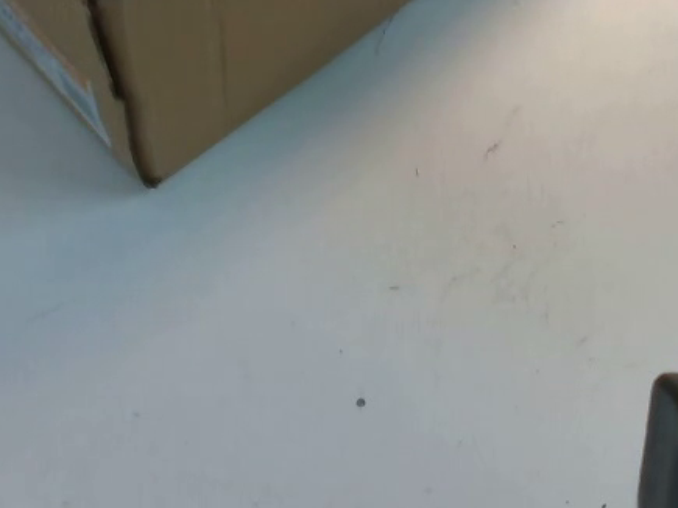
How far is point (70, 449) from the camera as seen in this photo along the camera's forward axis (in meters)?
0.358

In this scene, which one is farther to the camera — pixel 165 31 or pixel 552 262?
pixel 552 262

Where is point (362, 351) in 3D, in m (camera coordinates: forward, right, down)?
(0.377, 0.009, 0.039)

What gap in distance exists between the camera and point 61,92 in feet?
1.296

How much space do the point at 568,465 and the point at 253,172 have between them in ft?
0.571

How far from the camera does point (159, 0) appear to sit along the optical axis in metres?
0.284

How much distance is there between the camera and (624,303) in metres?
0.389

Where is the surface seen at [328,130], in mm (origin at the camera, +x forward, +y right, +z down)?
(408, -5, -54)

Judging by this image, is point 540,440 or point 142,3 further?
point 540,440

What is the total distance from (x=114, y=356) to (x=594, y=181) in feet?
0.699

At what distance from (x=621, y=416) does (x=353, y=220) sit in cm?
13.4

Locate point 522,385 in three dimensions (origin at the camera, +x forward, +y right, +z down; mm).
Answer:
(375, 73, 53)

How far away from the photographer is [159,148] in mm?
364

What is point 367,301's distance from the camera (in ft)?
1.258

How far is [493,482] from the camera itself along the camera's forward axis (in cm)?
36.1

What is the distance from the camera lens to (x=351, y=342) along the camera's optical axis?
37.7 cm

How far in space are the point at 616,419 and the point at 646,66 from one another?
163 millimetres

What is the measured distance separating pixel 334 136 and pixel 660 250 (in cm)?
14.7

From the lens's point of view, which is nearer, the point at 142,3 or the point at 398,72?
the point at 142,3

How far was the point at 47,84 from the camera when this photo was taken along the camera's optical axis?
407mm

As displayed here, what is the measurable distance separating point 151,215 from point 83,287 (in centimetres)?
4.0
